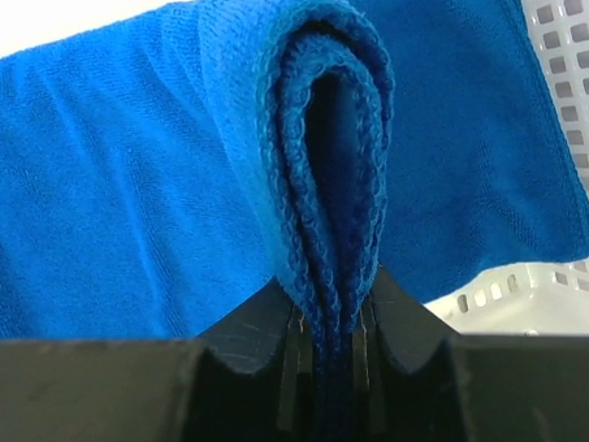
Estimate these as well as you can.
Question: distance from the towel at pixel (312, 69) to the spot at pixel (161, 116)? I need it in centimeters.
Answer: 11.9

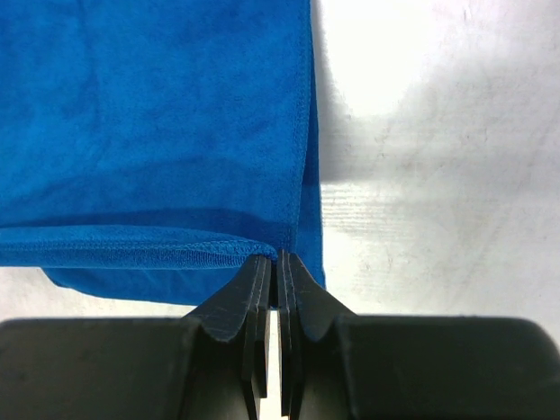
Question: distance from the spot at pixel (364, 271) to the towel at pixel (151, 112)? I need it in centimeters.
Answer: 18.9

